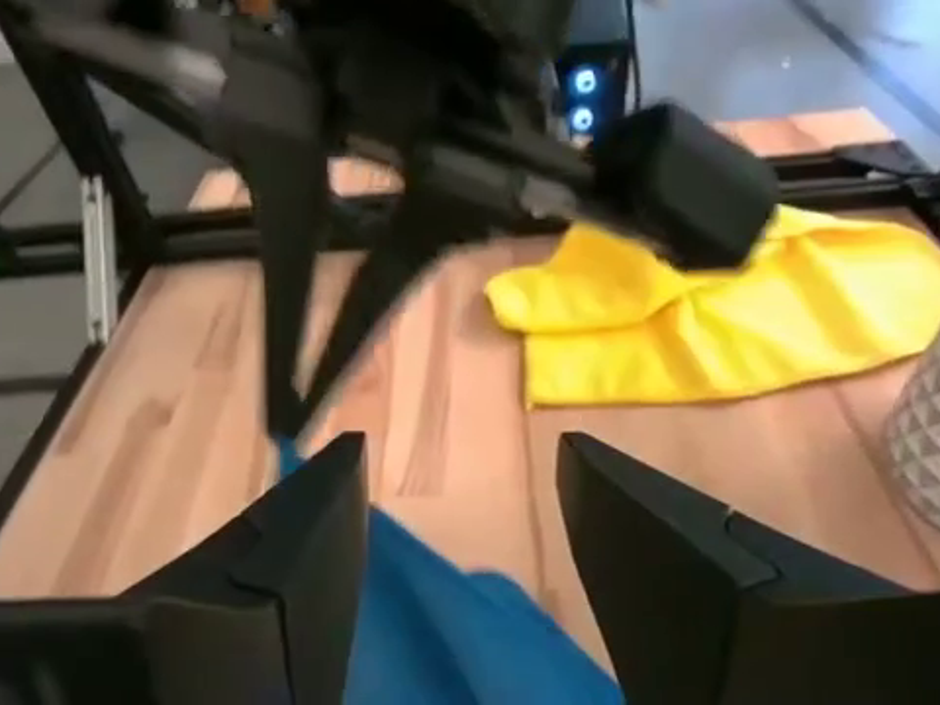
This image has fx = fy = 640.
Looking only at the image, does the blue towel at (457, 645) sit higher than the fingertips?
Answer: no
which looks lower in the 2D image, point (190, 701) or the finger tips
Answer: point (190, 701)
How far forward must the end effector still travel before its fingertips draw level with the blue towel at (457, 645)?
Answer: 15.9cm
